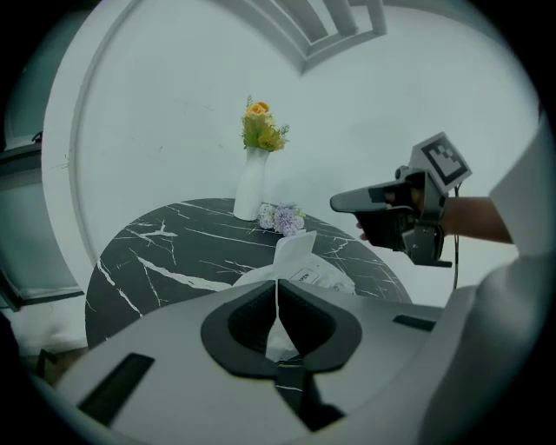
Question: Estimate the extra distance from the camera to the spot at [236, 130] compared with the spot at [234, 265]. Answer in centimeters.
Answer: 28.2 cm

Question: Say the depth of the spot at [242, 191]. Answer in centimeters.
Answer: 41.6 cm

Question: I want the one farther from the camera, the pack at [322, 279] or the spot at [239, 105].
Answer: the spot at [239, 105]

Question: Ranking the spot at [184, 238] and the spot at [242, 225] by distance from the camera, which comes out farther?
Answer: the spot at [242, 225]

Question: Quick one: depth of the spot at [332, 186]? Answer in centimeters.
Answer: 62.8 cm

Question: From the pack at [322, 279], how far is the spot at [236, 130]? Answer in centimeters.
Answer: 65.7 cm

